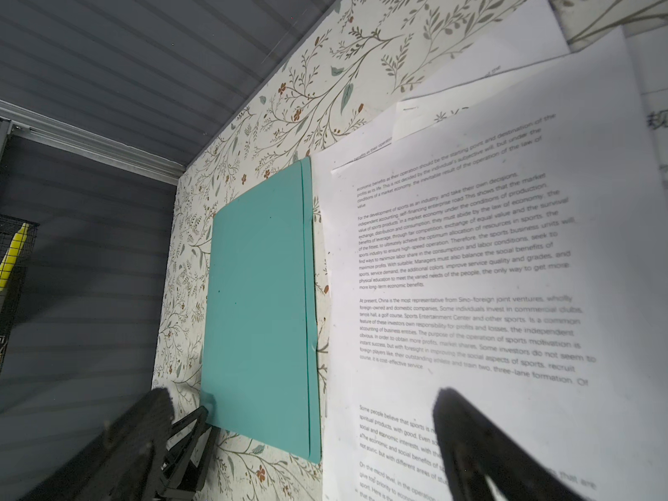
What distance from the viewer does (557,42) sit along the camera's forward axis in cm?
18.6

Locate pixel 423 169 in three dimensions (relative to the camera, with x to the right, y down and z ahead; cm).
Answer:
(7.0, -6.1, 23.4)

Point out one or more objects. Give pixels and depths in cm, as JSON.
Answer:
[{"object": "files", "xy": [482, 259], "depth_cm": 19.7}]

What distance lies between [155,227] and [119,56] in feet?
1.343

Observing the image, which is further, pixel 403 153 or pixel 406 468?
pixel 403 153

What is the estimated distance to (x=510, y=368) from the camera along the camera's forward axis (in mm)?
178

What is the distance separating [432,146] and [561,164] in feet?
0.271

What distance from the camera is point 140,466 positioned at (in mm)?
74

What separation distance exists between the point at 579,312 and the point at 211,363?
44.7 centimetres

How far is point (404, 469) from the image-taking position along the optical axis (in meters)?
0.209

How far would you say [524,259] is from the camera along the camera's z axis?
181 millimetres

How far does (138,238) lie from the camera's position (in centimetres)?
70.4

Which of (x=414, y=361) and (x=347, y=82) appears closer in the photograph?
(x=414, y=361)

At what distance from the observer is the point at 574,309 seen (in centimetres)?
16.4

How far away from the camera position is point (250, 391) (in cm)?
35.2

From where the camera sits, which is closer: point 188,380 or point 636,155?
point 636,155

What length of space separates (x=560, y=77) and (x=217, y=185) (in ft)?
1.703

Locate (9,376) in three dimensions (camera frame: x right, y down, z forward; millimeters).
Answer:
(-654, 240, 502)
